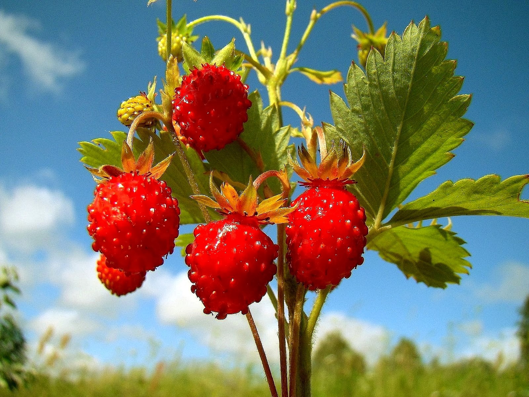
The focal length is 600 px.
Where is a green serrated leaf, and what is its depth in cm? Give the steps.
Position in the image: (400, 118)
Opposite edges: (370, 223), (427, 18)
Span in the image = sqrt((427 - 370)**2 + (223 - 18)**2) = 213 px
Real span ~ 3.5 cm
Depth = focal length * real span / span in the image = 600 * 3.5 / 213 = 9.9 cm
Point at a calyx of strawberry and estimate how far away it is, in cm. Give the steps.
Position in the image: (246, 203)
Opposite edges: (192, 196), (289, 213)
Span in the image = sqrt((289 - 192)**2 + (213 - 196)**2) = 98 px
Real span ~ 1.4 cm
Depth = focal length * real span / span in the image = 600 * 1.4 / 98 = 8.6 cm
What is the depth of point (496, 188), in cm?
9.8
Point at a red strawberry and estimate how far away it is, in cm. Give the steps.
Position in the image: (326, 223)
Opposite edges: (321, 288), (333, 145)
Span in the image = sqrt((333 - 321)**2 + (288 - 145)**2) = 144 px
Real span ~ 2.0 cm
Depth = focal length * real span / span in the image = 600 * 2.0 / 144 = 8.3 cm
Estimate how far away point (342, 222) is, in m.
0.08
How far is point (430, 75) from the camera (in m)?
0.10
